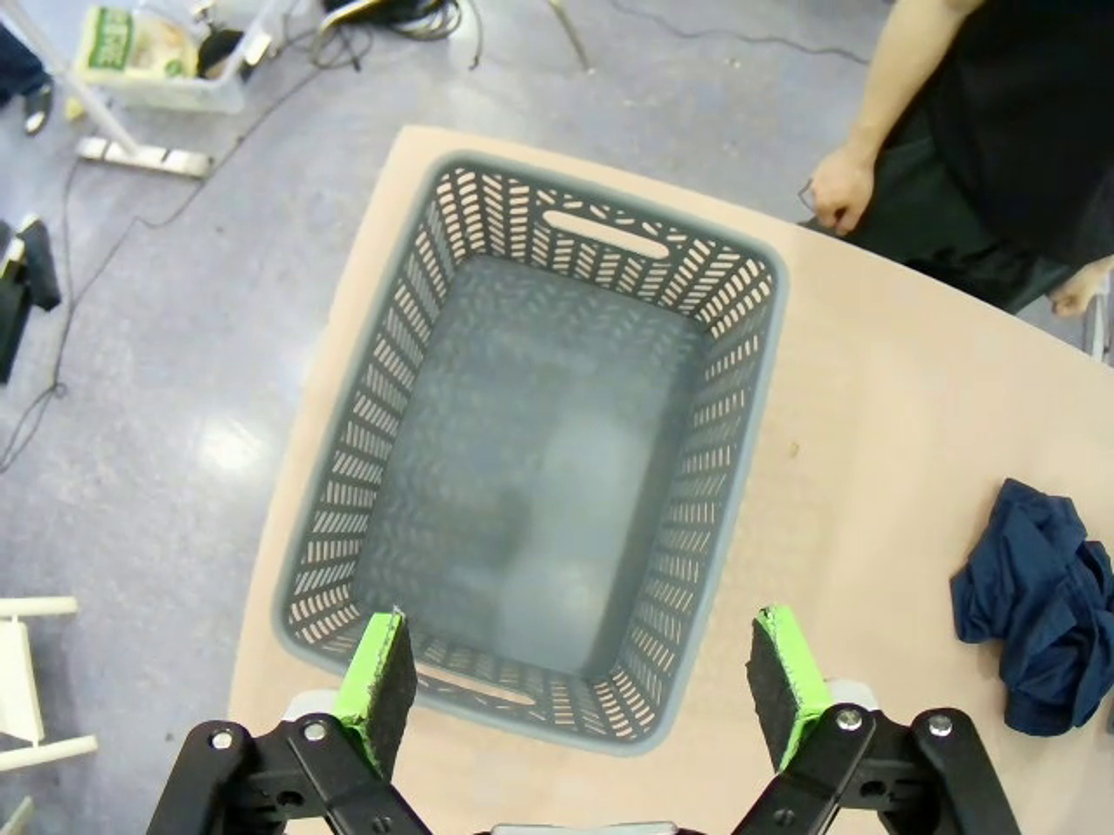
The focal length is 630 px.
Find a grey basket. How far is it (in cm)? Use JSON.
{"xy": [531, 465], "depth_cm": 45.1}
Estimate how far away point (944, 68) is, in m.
0.51
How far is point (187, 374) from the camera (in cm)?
129.9
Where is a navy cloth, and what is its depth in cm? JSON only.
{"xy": [1034, 587], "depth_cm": 39.1}
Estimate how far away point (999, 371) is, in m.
0.49
